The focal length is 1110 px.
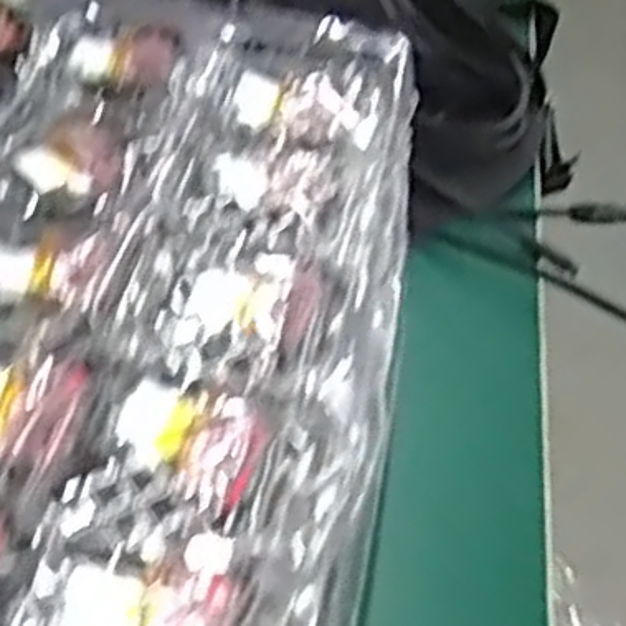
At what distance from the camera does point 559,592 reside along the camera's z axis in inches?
48.08

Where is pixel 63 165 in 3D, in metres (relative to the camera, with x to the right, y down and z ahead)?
(-0.075, -0.044, 0.331)

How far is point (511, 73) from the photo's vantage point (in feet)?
1.874

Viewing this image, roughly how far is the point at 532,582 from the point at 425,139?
23.5cm

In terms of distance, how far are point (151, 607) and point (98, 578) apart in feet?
0.040

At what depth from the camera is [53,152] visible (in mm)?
332

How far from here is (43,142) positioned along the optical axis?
334mm

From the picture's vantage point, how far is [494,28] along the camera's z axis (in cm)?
59.1

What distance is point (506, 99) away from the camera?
57.0 cm

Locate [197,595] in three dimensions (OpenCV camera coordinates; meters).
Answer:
(-0.023, 0.057, 0.231)

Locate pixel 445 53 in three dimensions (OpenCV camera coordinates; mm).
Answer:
(65, -127, 540)

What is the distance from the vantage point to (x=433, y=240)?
19.98 inches

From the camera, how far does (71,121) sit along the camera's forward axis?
1.117 ft

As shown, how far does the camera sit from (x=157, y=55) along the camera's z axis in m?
0.380
